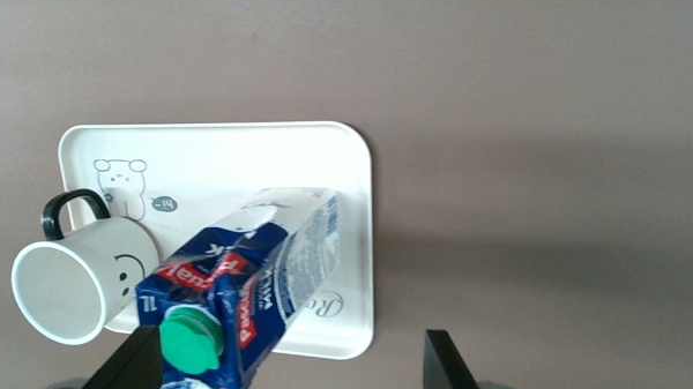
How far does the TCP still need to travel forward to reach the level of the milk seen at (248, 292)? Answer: Measured along the approach axis, the fingertips are short of the milk seen at (248, 292) by 2.6 inches.
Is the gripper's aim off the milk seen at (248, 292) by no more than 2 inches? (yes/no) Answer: Yes.
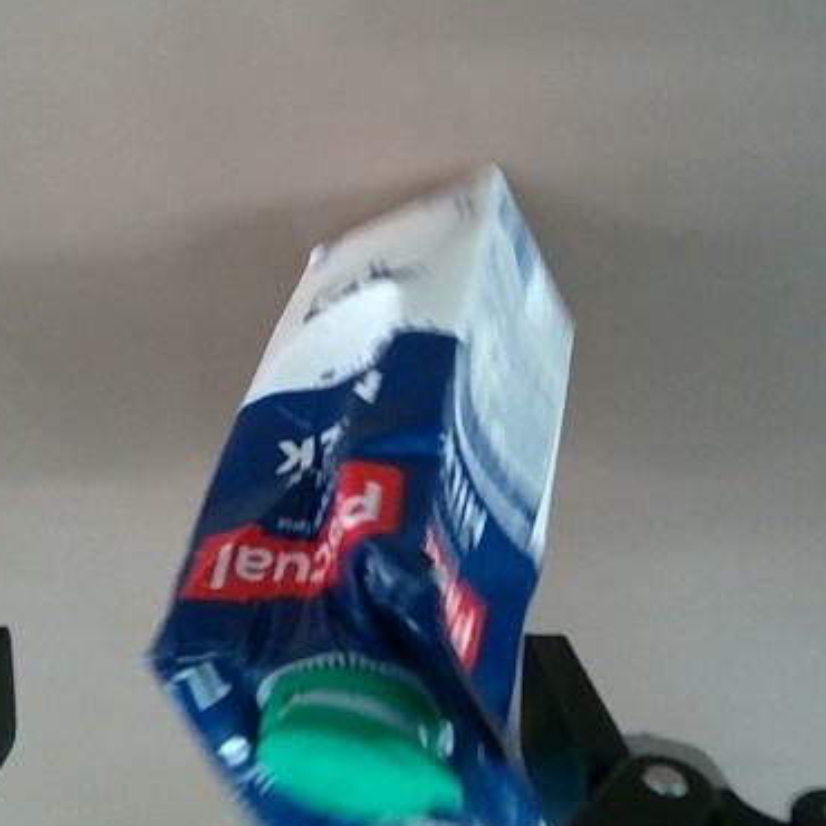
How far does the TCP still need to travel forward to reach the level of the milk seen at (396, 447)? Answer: Measured along the approach axis, the fingertips are short of the milk by 0.7 inches.
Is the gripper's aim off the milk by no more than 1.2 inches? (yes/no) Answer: No.
